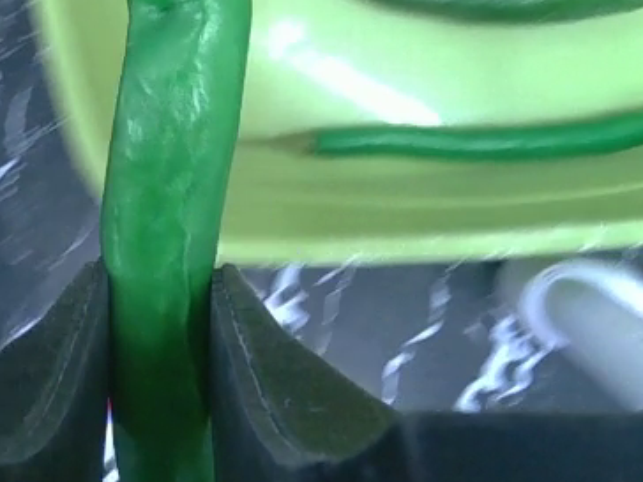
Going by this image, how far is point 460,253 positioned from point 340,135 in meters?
0.085

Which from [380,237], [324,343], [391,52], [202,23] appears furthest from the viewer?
[324,343]

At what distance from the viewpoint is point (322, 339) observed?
1.189 ft

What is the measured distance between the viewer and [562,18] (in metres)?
0.319

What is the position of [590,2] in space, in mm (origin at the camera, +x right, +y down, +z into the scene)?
(101, -92, 312)

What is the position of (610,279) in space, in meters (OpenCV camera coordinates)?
(0.114, 0.015, 0.340)

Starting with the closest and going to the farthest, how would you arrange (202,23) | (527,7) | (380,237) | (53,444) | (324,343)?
(53,444)
(202,23)
(380,237)
(527,7)
(324,343)

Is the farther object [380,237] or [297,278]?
[297,278]

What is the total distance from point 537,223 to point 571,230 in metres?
0.011

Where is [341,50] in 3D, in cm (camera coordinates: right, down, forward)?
(0.8, -8.3, 33.5)

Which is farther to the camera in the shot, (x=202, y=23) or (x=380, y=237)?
(x=380, y=237)

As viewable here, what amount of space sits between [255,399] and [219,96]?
5.9cm

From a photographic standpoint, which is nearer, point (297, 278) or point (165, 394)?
point (165, 394)

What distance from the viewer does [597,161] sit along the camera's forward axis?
339mm

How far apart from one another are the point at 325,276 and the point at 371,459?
0.320 metres

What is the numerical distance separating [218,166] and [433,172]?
21.9 centimetres

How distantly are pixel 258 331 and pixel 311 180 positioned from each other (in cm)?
22.7

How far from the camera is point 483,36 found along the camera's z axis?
1.111ft

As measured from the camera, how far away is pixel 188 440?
0.133 metres

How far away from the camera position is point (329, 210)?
30.6 cm

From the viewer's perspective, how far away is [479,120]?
1.135 feet

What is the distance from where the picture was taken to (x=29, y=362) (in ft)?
0.295

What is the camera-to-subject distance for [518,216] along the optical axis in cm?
29.6
